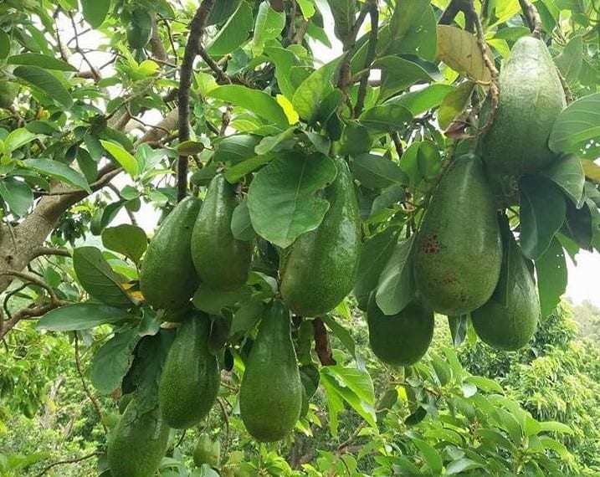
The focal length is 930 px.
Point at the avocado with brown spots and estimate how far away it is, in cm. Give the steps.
Pixel: (458, 241)
Edge pixels: (452, 315), (467, 154)
Apparent size = √((467 − 452)² + (315 − 154)²) = 162 px
Actual size ≈ 18.7 cm
Depth = focal length × actual size / apparent size = 930 × 18.7 / 162 = 107.4 cm
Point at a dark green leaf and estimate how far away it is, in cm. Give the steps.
Pixel: (81, 317)
Edge pixels: (36, 324), (128, 312)
Apparent size = √((128 − 36)² + (324 − 312)²) = 93 px
Actual size ≈ 13.1 cm
Depth = focal length × actual size / apparent size = 930 × 13.1 / 93 = 131.0 cm
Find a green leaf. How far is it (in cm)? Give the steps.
Pixel: (289, 197)
Edge pixels: (261, 236), (320, 153)
Apparent size = √((320 − 261)² + (236 − 153)²) = 102 px
Actual size ≈ 11.2 cm
Depth = focal length × actual size / apparent size = 930 × 11.2 / 102 = 102.1 cm
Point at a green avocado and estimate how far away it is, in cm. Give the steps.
Pixel: (325, 253)
Edge pixels: (303, 315), (346, 165)
Apparent size = √((346 − 303)² + (315 − 165)²) = 156 px
Actual size ≈ 17.8 cm
Depth = focal length × actual size / apparent size = 930 × 17.8 / 156 = 106.1 cm
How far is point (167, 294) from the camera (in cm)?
118.5
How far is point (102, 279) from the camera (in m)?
1.294
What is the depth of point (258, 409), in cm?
113.0
